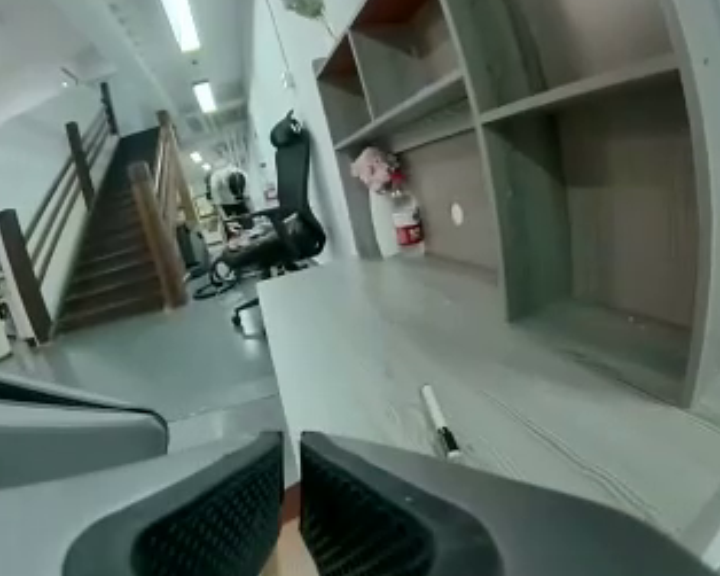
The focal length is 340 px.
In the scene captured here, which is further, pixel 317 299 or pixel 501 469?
pixel 317 299

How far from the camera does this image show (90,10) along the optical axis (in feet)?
5.06

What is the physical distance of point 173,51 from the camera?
2.76 meters

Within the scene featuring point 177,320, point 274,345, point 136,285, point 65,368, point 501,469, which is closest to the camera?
point 501,469

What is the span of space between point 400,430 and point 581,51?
490mm

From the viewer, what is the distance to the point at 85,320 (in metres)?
2.58

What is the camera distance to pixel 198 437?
1.15 m

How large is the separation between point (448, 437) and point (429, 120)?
2.020 feet

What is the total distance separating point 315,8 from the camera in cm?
78.7

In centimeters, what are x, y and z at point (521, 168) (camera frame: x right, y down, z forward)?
(21.7, -15.2, 43.8)

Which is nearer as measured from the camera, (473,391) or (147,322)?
(473,391)

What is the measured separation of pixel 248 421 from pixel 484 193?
1080mm

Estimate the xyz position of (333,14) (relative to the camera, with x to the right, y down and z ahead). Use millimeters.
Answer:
(-50, -897, 954)

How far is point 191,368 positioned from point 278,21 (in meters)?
1.94

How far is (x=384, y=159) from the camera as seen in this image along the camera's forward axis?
2.896ft

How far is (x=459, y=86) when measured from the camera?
453 millimetres

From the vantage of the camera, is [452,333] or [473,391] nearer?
[473,391]

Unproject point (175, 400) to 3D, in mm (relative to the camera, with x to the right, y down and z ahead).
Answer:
(-771, 499, 1313)

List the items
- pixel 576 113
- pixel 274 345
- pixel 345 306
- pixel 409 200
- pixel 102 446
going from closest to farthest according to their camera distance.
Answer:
pixel 102 446
pixel 576 113
pixel 274 345
pixel 345 306
pixel 409 200

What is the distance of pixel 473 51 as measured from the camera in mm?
384

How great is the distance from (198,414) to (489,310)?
1.13 m

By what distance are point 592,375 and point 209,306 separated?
8.583 ft

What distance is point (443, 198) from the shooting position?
0.78 metres
